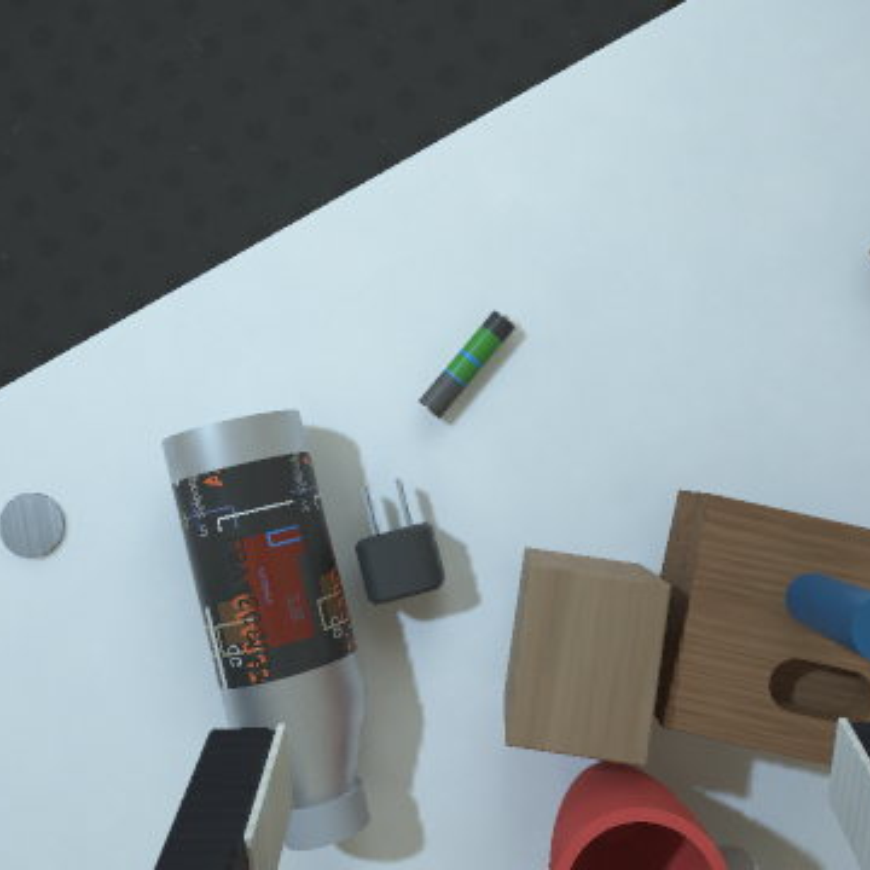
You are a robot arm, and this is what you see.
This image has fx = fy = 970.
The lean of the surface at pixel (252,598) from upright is 89 deg.
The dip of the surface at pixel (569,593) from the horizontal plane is 0 deg.
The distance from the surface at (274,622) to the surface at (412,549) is 5 cm.
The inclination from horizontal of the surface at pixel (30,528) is 0 deg.
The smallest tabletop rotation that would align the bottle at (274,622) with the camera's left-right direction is 76 deg.
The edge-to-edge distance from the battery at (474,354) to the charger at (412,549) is 3 cm.
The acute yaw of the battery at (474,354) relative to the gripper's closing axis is 50 deg.
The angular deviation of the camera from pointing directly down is 4 deg.
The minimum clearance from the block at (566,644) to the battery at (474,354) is 6 cm.
